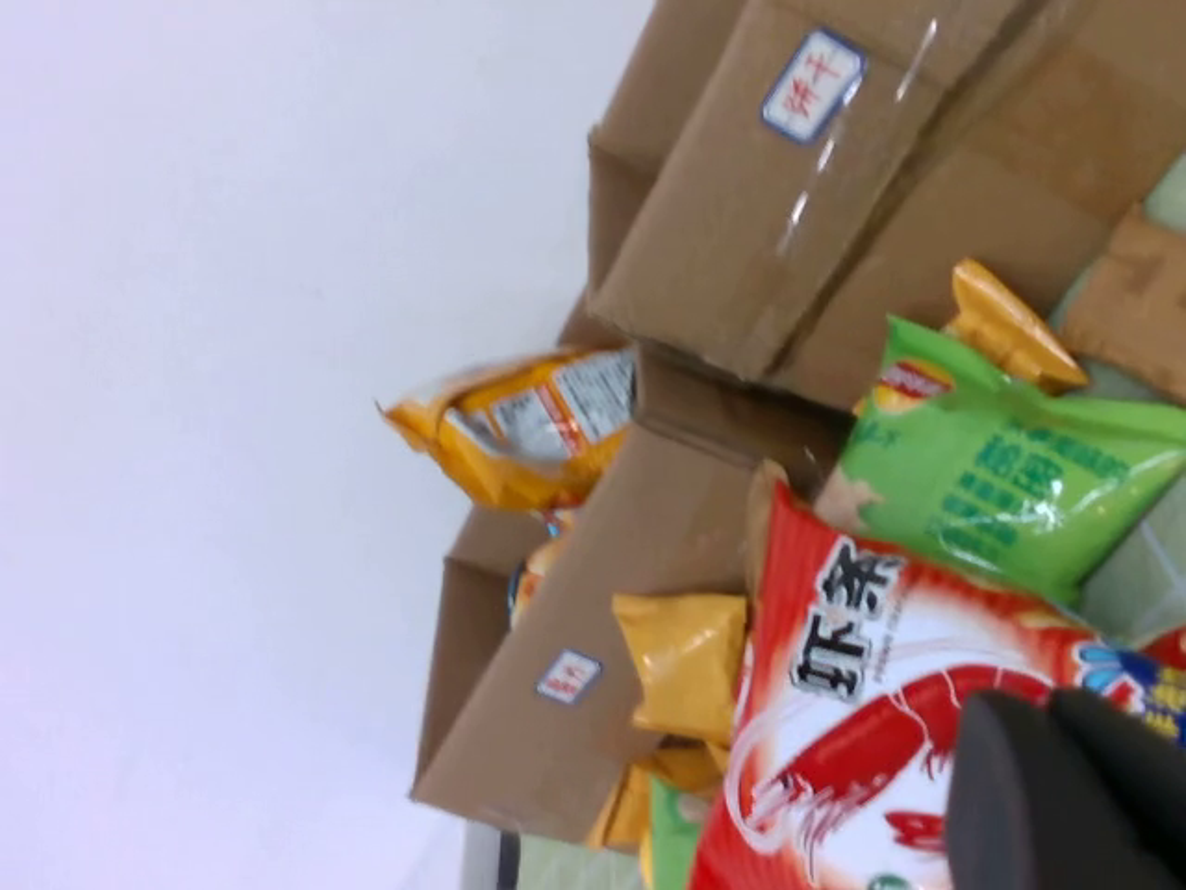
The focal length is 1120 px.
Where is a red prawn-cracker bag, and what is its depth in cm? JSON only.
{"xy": [875, 640], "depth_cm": 36.9}
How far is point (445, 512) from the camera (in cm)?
79.6
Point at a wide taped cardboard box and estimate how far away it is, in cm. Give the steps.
Pixel: (866, 147)
Edge pixels: (647, 203), (1129, 203)
Size in pixels = 1129 − 647 = 482 px
Actual size ≈ 20.3 cm
Depth = focal length × actual size / size in pixels = 1120 × 20.3 / 482 = 47.2 cm
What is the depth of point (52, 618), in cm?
82.6
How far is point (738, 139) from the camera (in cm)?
43.9
